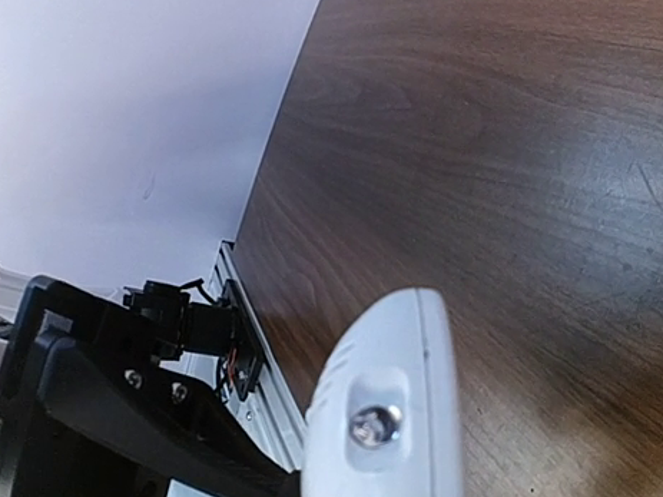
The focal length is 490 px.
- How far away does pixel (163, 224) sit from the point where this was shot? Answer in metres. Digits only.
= 0.727
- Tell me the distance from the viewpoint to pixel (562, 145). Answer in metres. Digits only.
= 0.215
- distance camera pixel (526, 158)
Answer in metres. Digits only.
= 0.236
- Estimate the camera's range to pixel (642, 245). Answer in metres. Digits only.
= 0.167
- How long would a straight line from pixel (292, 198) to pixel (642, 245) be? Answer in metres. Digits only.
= 0.404
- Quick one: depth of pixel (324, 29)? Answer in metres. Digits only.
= 0.572
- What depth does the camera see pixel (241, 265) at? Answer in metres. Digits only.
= 0.659
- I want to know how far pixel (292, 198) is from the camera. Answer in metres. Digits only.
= 0.531
